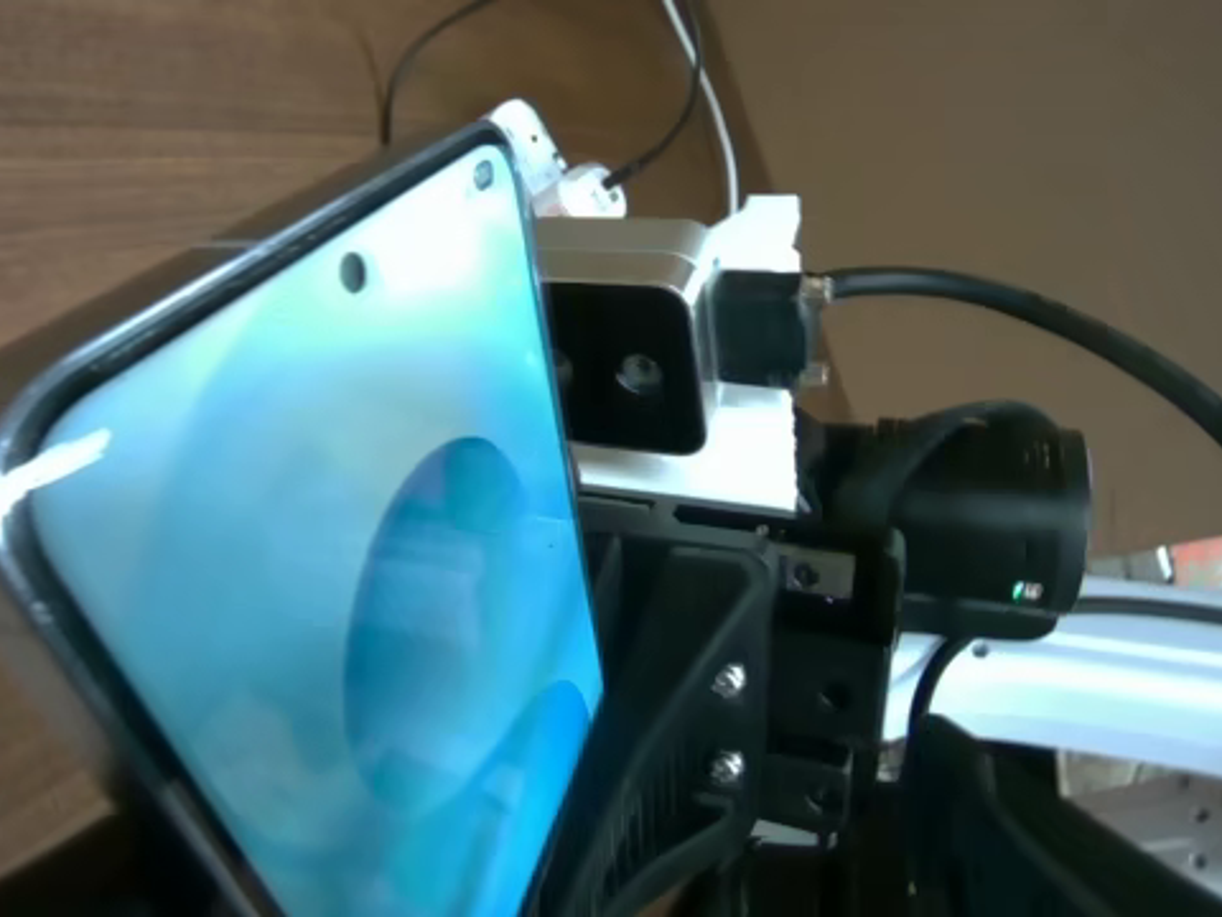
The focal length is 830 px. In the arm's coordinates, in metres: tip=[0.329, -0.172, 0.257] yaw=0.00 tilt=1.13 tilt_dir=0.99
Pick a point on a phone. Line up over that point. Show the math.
Phone: pixel (294, 561)
Where the gripper would land: (509, 757)
Offset right in the image ≈ -0.043 m
Offset up in the image ≈ 0.012 m
Image right, in the arm's axes = (cos(yaw), sin(yaw)) = (cos(0.00), sin(0.00)) = (1.000, 0.000)
Image up, in the arm's axes = (-sin(yaw), cos(yaw)) = (0.000, 1.000)
Move = offset right * image right + offset up * image up = -0.043 * (1.000, 0.000) + 0.012 * (0.000, 1.000) = (-0.043, 0.012) m
Goal = tip + move = (0.329, -0.172) + (-0.043, 0.012) = (0.286, -0.160) m
Length of the move = sqrt((-0.043)^2 + 0.012^2) = 0.045 m
Lined up to begin with (within 0.02 m)? 0.045 >= 0.02, so no
